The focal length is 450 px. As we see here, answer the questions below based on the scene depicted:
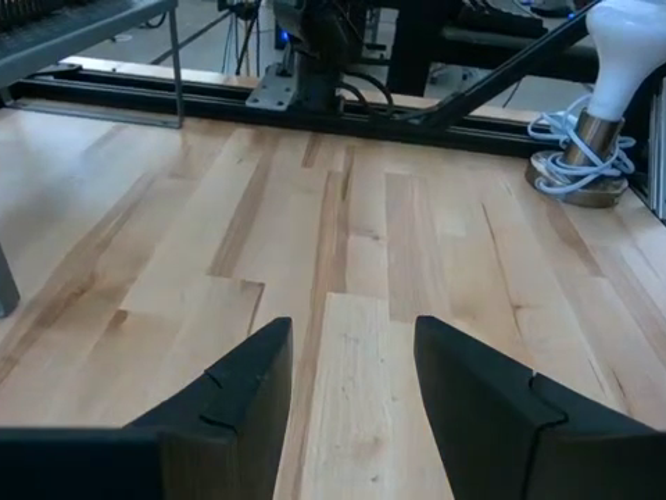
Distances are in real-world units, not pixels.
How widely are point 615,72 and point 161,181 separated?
16.59 inches

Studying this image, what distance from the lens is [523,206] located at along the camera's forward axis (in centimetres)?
44.1

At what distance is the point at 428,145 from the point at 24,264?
42.0 cm

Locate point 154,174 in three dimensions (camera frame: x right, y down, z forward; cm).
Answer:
(-16.8, -7.1, 41.6)

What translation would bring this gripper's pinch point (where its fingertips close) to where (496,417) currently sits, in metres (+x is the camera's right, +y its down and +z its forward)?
(0.019, 0.006, -0.039)

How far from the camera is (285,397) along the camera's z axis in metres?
0.090

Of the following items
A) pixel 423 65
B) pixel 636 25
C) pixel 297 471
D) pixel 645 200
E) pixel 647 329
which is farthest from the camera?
pixel 423 65

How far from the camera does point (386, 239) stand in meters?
0.371

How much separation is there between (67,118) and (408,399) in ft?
1.575

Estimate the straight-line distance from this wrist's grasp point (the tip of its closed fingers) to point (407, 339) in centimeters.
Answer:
18.3

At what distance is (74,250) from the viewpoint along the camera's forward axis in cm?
31.8

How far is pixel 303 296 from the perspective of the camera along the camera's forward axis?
1.004ft

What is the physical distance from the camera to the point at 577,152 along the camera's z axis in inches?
17.91

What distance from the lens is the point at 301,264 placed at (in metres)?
0.332

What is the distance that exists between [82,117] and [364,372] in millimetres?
449

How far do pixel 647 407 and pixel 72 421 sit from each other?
31.2 cm

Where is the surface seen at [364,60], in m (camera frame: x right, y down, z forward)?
(0.034, -0.210, 0.502)

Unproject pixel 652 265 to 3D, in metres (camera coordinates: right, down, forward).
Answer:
(0.264, 0.013, 0.379)

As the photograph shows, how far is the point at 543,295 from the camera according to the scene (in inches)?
13.14

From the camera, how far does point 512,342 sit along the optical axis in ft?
0.958

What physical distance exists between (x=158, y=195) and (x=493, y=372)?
1.202ft

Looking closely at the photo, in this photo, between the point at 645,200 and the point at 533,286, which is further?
the point at 645,200

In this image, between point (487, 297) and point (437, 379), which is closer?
point (437, 379)

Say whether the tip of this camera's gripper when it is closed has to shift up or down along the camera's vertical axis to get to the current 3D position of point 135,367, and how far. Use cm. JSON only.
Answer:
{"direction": "down", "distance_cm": 4.5}

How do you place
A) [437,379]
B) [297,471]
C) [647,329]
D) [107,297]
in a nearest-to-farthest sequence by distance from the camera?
[437,379], [297,471], [107,297], [647,329]

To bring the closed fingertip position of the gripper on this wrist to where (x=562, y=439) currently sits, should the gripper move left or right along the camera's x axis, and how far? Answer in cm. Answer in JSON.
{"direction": "right", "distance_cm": 2.3}

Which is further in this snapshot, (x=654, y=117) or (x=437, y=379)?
(x=654, y=117)
